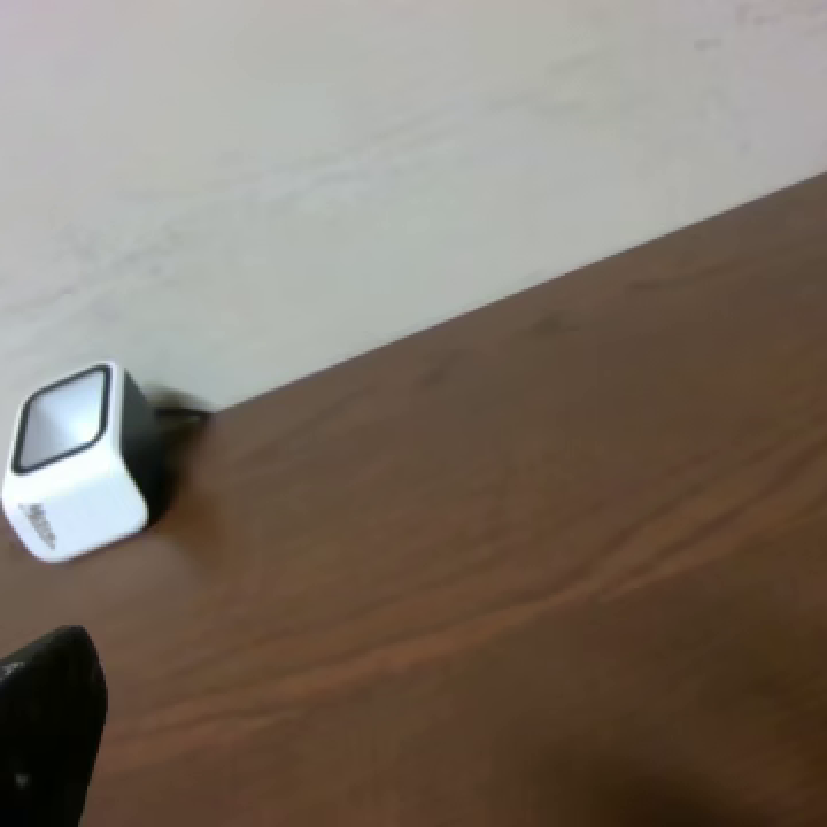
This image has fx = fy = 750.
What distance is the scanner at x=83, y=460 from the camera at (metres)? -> I'd estimate 0.473 metres.
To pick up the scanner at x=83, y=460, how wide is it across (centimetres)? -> About 11.4 centimetres, judging by the image.
